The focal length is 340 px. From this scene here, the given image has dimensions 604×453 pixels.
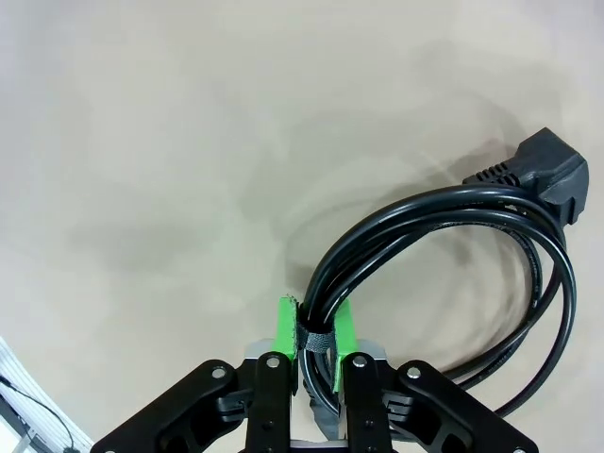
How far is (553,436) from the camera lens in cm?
22.0

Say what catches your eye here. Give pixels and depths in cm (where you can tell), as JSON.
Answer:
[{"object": "coil", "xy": [444, 237]}, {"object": "plug", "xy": [549, 172], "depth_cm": 10.2}]

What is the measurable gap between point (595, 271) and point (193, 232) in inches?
9.23

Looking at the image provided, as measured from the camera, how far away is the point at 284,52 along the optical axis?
0.13 meters

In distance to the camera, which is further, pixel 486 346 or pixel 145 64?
pixel 486 346

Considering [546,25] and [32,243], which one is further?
[32,243]

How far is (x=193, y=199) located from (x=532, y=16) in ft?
0.60

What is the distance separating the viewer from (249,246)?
16.0 centimetres

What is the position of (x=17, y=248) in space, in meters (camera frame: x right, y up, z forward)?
(-0.194, -0.010, 0.174)

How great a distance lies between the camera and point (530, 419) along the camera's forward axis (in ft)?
0.68

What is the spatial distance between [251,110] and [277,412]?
0.11 meters

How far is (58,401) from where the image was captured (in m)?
0.24

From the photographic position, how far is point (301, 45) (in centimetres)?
12.4

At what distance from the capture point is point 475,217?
10.8cm

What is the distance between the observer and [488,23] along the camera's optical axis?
0.11 meters

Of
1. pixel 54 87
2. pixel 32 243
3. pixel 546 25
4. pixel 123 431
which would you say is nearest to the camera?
pixel 123 431

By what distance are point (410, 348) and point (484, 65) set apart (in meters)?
0.15

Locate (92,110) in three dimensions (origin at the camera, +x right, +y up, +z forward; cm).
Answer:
(-10.3, 6.1, 13.8)
